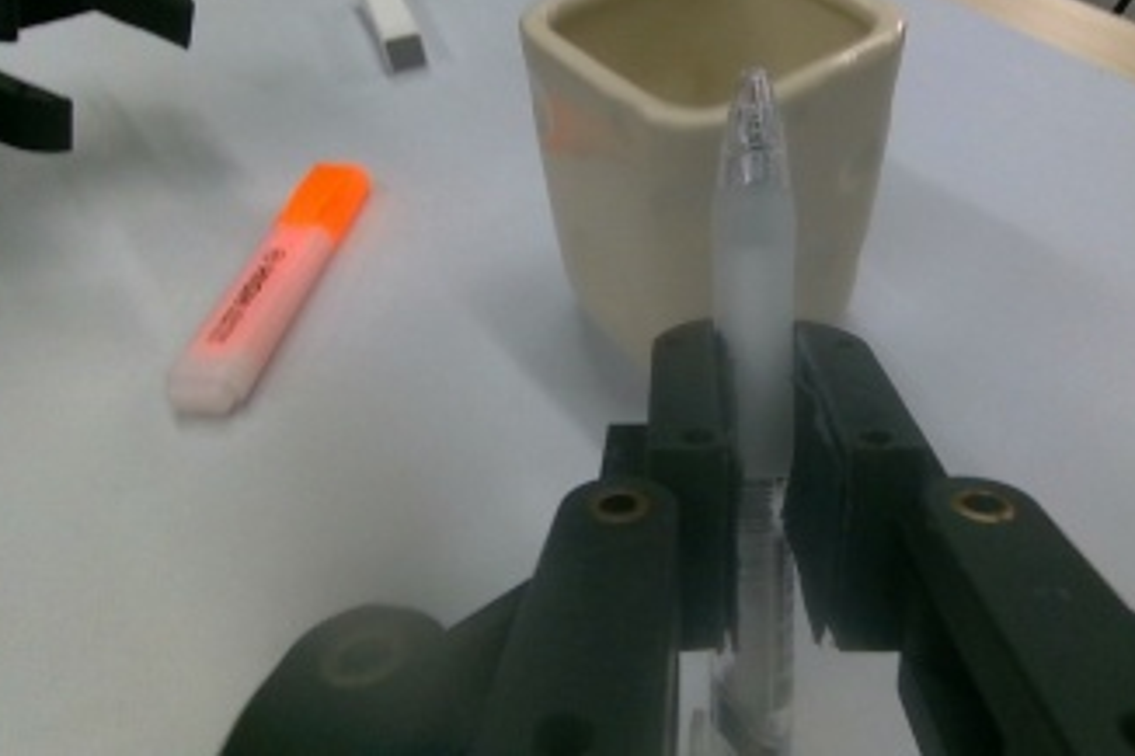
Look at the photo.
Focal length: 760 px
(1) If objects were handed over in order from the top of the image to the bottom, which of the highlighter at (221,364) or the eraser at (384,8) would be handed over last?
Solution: The highlighter
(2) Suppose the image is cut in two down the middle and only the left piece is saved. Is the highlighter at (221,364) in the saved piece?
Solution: Yes
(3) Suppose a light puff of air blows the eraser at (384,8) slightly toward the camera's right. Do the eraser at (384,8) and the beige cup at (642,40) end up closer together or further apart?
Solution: Closer together
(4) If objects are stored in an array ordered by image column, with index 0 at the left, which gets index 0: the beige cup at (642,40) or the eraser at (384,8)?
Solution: The eraser
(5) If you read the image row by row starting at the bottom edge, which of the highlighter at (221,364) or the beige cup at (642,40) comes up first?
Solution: The highlighter
